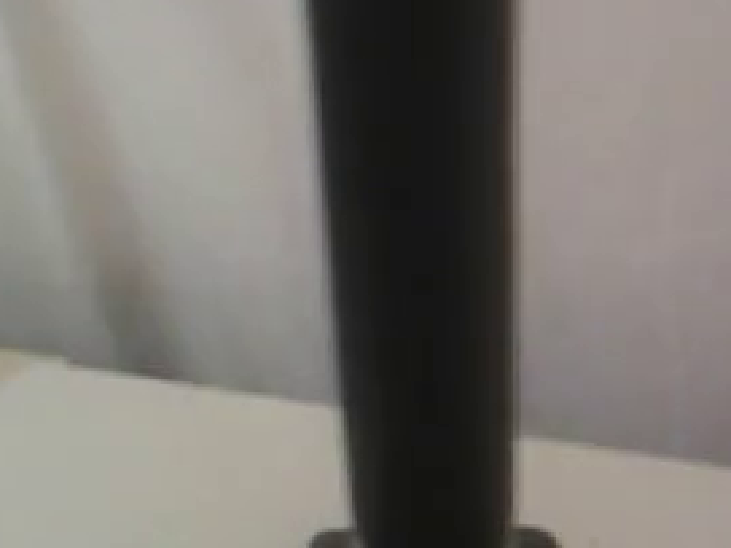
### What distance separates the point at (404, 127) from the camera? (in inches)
2.9

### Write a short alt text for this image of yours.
A blurry black column stands out against a pale surface and a light backdrop.

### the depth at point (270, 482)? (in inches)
28.6

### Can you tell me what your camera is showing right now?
A thick, dark, blurry upright shape fills the middle of the view, in front of a pale flat surface and a greyish-white backdrop.

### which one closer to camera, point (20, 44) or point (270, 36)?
point (270, 36)

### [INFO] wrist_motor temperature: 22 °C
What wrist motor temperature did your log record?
22 °C

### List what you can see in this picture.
dark upright shape, pale flat surface, greyish-white backdrop

